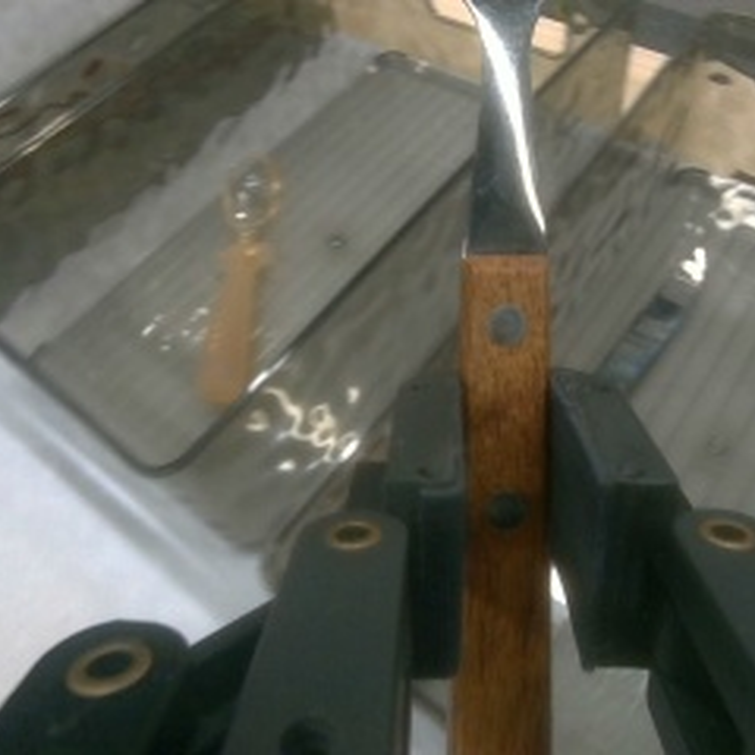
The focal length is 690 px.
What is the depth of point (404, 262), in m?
0.222
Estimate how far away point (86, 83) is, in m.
0.293
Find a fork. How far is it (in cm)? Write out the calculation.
Position in the image: (501, 363)
Opposite edges: (460, 377), (548, 377)
Size in the image = 548 - 460 = 88 px
Physical size: about 1.1 cm
Distance = focal length * physical size / size in the image = 690 * 1.1 / 88 = 8.6 cm
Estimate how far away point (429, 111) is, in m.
0.360
